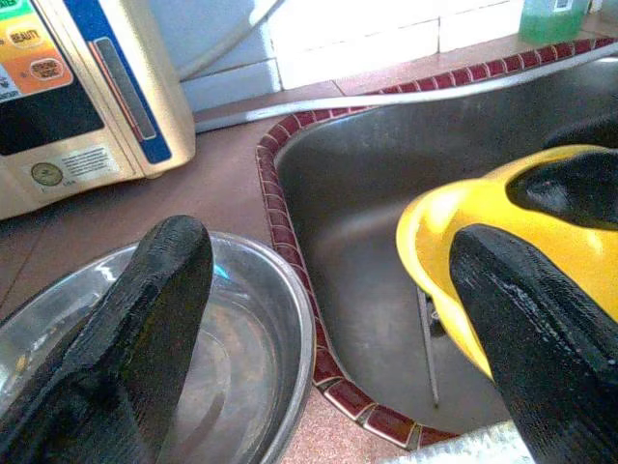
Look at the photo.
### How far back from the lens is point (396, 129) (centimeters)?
41.1cm

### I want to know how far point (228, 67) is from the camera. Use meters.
0.423m

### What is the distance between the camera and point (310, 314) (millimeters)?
165mm

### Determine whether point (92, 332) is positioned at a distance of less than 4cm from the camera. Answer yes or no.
no

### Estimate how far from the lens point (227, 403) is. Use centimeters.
17.3cm

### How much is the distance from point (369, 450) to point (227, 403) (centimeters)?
6.5cm

